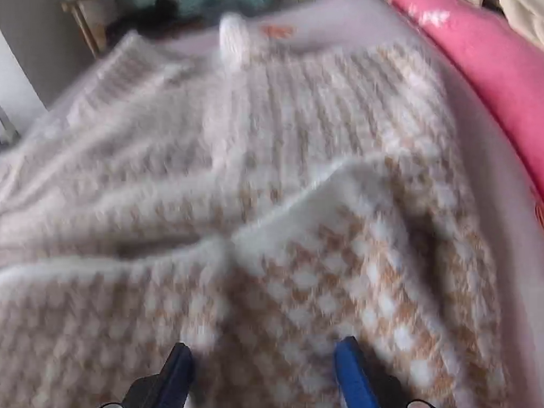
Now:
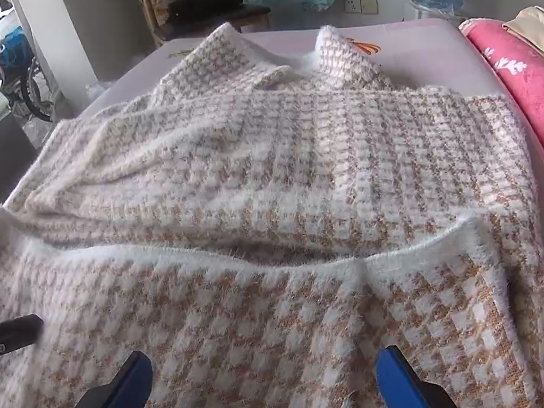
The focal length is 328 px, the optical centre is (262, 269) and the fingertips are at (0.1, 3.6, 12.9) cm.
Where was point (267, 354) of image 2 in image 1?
[138, 352]
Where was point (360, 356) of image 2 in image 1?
[236, 344]
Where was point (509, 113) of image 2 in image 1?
[420, 55]
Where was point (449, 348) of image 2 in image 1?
[346, 324]
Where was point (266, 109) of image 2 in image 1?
[157, 107]
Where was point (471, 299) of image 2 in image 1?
[364, 260]
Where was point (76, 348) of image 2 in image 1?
out of view
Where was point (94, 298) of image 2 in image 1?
out of view
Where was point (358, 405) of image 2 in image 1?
[237, 400]
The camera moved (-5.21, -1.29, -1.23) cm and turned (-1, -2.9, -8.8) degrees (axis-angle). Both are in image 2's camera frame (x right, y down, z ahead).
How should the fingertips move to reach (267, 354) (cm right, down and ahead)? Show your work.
Same point in image 1: (138, 352)
Lens distortion: too large to triangulate
Depth ≈ 13.8 cm
Right of the camera = (x − centre x) × depth / focal length = (267 − 262) × 13.8 / 328 = 0.2 cm
Down from the camera = (y − centre y) × depth / focal length = (354 − 269) × 13.8 / 328 = 3.6 cm
Offset = (right, down, depth) − fingertips = (0.2, 3.6, 13.8) − (0.1, 3.6, 12.9) = (0.1, 0.0, 0.9) cm
Between the fingers? maybe
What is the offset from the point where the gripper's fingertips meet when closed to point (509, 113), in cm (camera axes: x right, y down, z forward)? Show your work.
Same point in image 1: (420, 55)
Lens distortion: too large to triangulate
Depth ≈ 18.5 cm
Right of the camera ≈ 20.0 cm
Down from the camera ≈ -12.6 cm
Offset = (right, down, depth) − fingertips = (20.0, -12.6, 18.5) − (0.1, 3.6, 12.9) = (19.9, -16.2, 5.6) cm
Between the fingers? no
